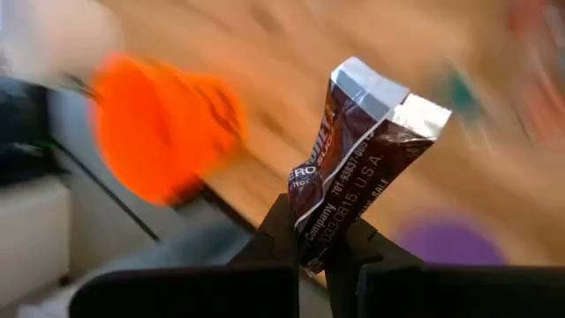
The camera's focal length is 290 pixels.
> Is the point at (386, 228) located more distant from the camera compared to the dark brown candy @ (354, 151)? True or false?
true
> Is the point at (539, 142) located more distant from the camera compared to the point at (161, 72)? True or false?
false
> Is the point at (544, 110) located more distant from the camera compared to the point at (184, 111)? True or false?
false
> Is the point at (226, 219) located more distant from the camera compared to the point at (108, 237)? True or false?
false
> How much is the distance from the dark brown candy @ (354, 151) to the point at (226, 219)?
411 millimetres
